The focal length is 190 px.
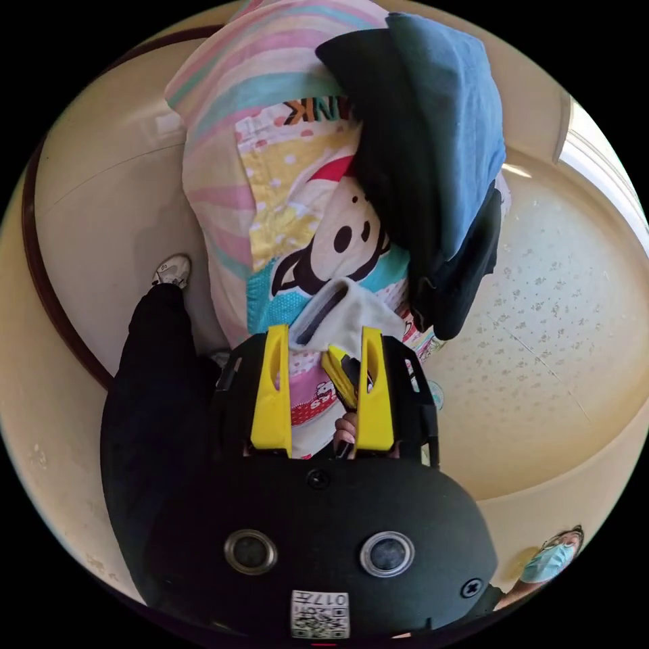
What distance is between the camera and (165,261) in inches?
21.69

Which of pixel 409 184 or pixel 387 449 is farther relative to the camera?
pixel 409 184

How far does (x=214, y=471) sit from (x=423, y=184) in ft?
0.75

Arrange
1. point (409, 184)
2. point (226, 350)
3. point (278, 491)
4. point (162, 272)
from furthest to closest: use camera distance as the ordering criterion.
point (226, 350) → point (162, 272) → point (409, 184) → point (278, 491)

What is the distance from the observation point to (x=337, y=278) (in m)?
0.22

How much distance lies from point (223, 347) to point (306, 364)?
2.300 feet

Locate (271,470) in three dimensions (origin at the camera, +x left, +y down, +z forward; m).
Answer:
(0.017, 0.042, 0.047)

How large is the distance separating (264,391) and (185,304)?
847 mm

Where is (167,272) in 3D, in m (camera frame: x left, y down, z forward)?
(0.613, -0.223, 0.552)

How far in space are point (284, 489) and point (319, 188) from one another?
6.81 inches

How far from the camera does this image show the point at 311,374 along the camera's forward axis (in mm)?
331

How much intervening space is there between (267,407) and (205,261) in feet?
2.75

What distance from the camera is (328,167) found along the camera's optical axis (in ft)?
0.38

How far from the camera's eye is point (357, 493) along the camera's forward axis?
0.04m

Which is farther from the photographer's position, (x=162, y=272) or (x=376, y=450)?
(x=162, y=272)

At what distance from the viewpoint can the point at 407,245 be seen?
230 mm

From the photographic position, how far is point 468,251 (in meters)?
0.29

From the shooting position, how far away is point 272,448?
6.0 cm

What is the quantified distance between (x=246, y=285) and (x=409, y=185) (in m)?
0.18

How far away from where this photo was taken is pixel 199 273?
2.199ft

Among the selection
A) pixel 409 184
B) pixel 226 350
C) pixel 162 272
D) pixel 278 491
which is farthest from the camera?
pixel 226 350

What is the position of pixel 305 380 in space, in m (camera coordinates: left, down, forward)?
(0.041, 0.087, 0.329)
